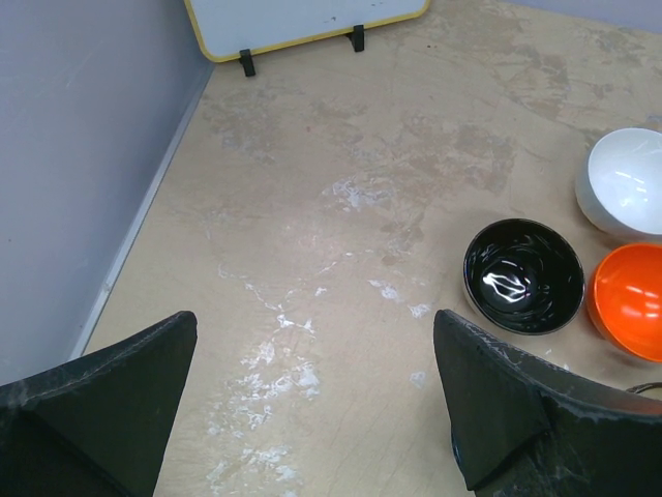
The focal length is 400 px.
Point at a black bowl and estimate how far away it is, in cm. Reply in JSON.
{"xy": [522, 271], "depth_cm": 41.0}
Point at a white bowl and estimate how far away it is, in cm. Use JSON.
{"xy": [619, 181], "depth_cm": 43.6}
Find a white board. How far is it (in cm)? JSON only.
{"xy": [231, 26], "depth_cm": 47.1}
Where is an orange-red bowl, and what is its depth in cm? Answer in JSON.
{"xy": [624, 300], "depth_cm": 40.1}
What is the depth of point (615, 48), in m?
0.528
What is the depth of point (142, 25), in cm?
43.0
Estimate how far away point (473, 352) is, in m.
0.106
